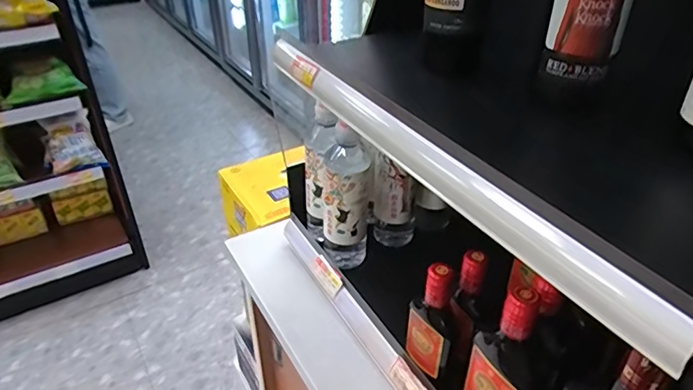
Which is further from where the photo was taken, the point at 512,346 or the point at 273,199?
the point at 273,199

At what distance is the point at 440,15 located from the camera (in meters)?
0.590

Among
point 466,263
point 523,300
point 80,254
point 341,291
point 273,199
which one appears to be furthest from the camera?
point 80,254

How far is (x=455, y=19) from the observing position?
22.93 inches

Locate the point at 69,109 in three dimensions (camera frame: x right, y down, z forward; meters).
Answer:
(-0.956, -0.295, 1.799)

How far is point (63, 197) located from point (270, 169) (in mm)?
1318

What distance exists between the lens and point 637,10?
46.5 cm

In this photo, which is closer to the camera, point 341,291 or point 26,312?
point 341,291

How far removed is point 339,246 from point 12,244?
177.2 centimetres

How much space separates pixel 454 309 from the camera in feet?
1.871

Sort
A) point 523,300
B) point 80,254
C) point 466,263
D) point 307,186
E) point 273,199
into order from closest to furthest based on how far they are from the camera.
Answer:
point 523,300
point 466,263
point 307,186
point 273,199
point 80,254

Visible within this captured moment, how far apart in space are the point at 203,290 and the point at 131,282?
0.285m

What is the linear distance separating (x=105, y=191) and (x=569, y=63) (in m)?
1.833

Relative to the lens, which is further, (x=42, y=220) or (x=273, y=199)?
(x=42, y=220)

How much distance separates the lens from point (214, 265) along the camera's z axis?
6.611 feet

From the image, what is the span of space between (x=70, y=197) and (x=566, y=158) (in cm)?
188.5

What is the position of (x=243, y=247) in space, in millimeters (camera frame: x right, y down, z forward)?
(-167, 86, 846)

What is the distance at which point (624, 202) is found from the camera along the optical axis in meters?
0.471

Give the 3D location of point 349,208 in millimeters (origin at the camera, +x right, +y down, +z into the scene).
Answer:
(4, 18, 707)

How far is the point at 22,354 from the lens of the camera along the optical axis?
1.685m

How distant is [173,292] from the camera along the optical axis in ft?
6.294

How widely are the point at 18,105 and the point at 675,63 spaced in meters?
1.930

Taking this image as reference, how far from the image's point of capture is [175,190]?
251.3cm
